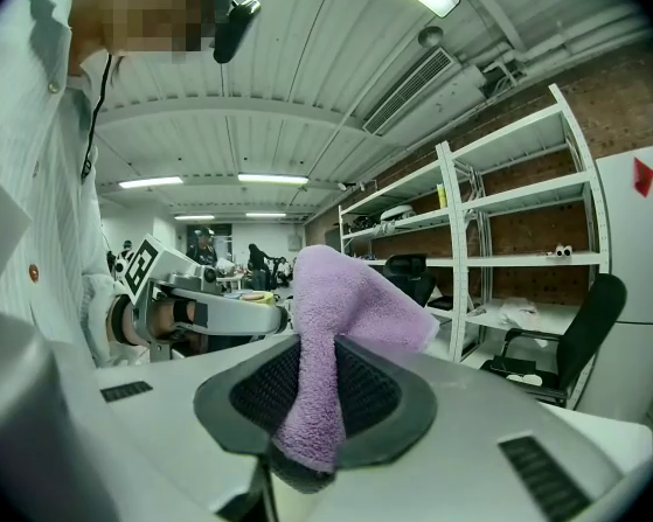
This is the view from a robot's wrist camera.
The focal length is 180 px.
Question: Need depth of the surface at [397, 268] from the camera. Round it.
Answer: About 1.1 m.

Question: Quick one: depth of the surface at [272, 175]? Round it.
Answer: About 2.8 m.

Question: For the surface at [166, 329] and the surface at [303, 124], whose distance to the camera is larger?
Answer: The surface at [303, 124] is more distant.

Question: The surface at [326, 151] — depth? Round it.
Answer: Approximately 2.8 m.

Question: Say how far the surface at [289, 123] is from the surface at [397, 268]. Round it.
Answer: It's about 2.3 m.

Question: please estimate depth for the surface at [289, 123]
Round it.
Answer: It's about 2.0 m away.

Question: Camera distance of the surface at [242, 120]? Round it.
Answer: About 1.8 m from the camera.

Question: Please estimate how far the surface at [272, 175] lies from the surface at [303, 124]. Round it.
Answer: My estimate is 1.0 m.

